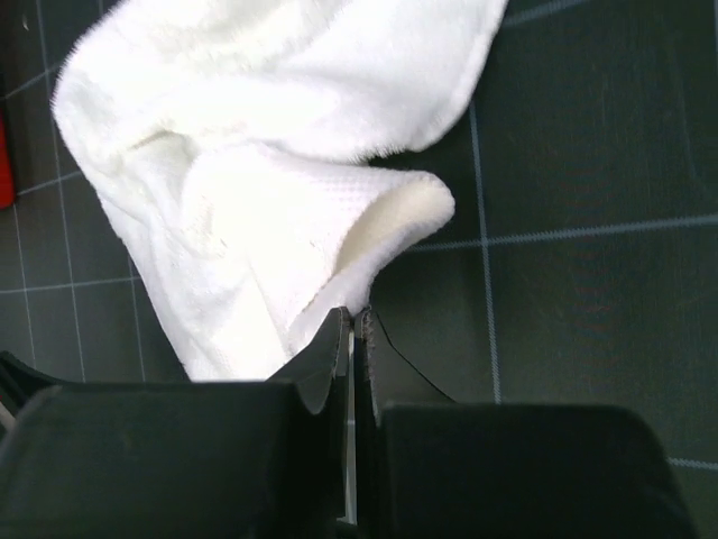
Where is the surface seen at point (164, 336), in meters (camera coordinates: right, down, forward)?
(-0.168, 0.058, 0.375)

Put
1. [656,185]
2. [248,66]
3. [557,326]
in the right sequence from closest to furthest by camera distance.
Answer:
1. [656,185]
2. [557,326]
3. [248,66]

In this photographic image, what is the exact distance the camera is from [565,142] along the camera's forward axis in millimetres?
209

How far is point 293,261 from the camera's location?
214mm

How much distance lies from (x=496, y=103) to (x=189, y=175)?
18.2cm

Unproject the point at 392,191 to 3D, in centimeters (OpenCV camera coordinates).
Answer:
(1.4, -3.4, 19.3)

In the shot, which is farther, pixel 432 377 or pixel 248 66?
pixel 248 66

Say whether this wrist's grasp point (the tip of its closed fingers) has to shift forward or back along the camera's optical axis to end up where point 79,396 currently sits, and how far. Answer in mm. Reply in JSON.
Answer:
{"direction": "back", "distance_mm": 115}

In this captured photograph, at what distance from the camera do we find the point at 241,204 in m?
0.245

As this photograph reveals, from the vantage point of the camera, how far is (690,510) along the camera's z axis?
0.195 m

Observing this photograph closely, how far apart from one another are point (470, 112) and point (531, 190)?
0.052 meters

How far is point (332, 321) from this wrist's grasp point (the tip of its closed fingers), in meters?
0.020

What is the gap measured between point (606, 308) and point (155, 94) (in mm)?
302

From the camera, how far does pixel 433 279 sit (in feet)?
0.815

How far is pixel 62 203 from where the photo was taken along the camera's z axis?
443 millimetres

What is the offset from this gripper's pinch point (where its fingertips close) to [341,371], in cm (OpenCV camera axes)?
(-0.1, 0.4, -5.6)

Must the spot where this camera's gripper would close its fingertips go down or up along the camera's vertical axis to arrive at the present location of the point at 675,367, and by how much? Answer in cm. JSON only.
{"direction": "down", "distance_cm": 2.6}

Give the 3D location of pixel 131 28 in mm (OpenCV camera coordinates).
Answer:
(-145, -152, 276)

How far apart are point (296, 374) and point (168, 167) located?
25.5cm

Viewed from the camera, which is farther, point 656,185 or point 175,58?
point 175,58

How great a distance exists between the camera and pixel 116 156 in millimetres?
305

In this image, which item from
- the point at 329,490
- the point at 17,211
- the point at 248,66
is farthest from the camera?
the point at 17,211

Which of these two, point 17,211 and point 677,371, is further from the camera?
point 17,211

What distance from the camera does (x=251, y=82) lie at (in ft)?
0.873

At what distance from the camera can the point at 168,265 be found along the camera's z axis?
11.97 inches

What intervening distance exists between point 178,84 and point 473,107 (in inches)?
7.58
